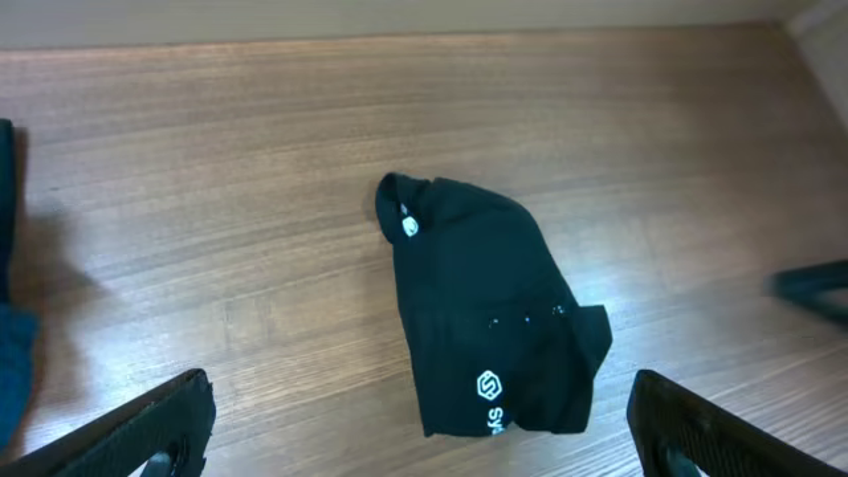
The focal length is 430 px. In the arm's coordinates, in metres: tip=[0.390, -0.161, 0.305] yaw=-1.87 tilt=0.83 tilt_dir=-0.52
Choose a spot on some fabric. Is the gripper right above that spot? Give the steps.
Fabric: at (508, 343)
Spot straight below the gripper: (338, 393)
Error right in the picture ~ 0.140 m
Error up in the picture ~ 0.043 m
Picture right, in the arm's axes = (cos(yaw), sin(yaw)) = (cos(-1.87), sin(-1.87)) = (-0.295, -0.956)
Picture up, in the arm's axes = (-sin(yaw), cos(yaw)) = (0.956, -0.295)
Move = error right * picture right + error up * picture up = 0.140 * (-0.295, -0.956) + 0.043 * (0.956, -0.295) = (0.000, -0.147) m
Goal = tip + move = (0.390, -0.161) + (0.000, -0.147) = (0.390, -0.308) m
Distance to move = sqrt(0.000**2 + (-0.147)**2) = 0.147 m
Lined up (within 0.02 m)? 0.147 >= 0.02, so no
